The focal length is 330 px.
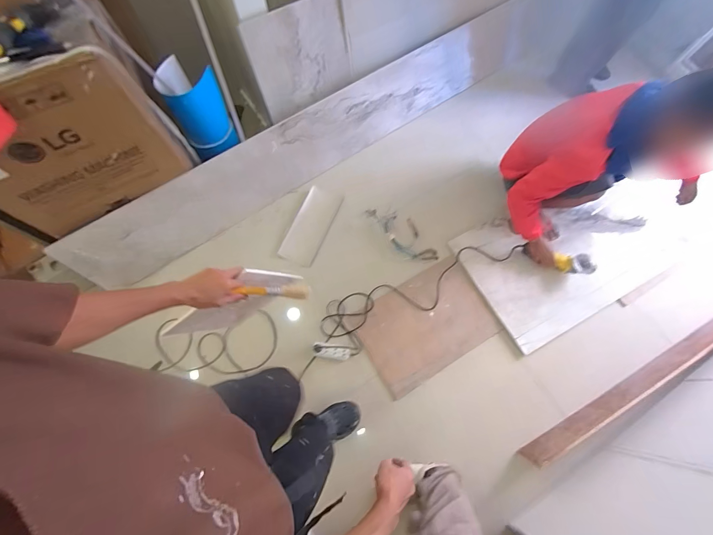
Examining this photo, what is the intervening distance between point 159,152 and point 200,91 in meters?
0.290

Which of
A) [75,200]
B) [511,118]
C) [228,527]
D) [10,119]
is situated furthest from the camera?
[511,118]

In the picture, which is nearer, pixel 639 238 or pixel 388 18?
pixel 388 18

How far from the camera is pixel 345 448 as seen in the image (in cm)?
125.2

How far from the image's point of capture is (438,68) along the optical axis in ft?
5.420

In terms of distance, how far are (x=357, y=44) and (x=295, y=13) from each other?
329mm

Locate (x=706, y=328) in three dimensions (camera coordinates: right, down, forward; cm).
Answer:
(141.5, 24.5, 134.4)

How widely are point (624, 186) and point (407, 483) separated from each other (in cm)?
172.6

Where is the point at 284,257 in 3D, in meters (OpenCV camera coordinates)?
(-0.332, -0.047, 1.525)

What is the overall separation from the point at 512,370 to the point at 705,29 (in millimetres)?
1926

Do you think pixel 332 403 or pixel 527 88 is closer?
pixel 332 403

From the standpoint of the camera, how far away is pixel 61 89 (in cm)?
83.5

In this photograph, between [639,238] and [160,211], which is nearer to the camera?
[160,211]

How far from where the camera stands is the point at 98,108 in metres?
0.897

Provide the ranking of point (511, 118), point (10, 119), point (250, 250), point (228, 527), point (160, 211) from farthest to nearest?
point (511, 118)
point (250, 250)
point (160, 211)
point (10, 119)
point (228, 527)

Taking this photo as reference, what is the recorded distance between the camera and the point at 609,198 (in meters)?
1.650

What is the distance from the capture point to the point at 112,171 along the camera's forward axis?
1.091 metres

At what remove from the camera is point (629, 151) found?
1.010 meters

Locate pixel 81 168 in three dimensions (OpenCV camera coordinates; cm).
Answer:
(-85.0, -30.4, 102.9)

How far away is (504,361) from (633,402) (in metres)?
0.435

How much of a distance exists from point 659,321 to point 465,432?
41.50 inches

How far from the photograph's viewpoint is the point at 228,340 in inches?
54.28

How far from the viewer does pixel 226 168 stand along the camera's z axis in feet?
4.479
